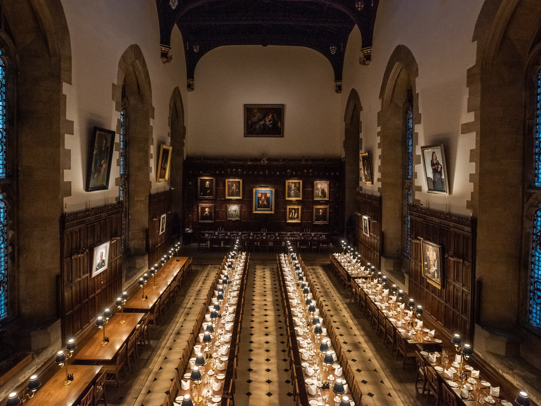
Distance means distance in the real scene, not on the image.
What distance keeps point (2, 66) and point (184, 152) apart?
460 inches

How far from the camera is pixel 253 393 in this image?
6.05 metres

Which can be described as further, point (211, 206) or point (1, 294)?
point (211, 206)

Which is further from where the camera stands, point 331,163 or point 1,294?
point 331,163

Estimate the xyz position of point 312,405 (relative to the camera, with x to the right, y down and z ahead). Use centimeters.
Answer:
(57, 277, 476)

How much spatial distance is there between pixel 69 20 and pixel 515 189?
29.6 ft

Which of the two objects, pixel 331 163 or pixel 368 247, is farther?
pixel 331 163

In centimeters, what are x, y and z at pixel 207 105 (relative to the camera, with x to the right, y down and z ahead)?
(-336, -519, 1832)

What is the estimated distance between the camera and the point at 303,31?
17224 millimetres

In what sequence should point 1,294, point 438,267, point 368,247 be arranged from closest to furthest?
point 1,294 < point 438,267 < point 368,247

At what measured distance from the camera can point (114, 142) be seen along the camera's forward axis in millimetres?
8742

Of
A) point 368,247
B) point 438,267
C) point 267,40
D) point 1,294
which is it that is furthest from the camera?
point 267,40

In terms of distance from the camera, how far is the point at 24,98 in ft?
20.8

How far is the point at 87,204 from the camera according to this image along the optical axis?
7.56 m

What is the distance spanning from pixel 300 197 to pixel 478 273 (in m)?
11.4

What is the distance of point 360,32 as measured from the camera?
13.5 m

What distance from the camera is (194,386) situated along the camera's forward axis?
5.01m

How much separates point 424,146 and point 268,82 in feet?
38.2

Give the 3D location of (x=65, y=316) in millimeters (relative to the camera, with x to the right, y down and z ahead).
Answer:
(-4019, 2225, 6705)

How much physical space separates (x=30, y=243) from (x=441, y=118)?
9.01 m

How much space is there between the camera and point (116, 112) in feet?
30.1

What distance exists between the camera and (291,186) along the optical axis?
58.3 feet

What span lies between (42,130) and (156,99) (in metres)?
6.54
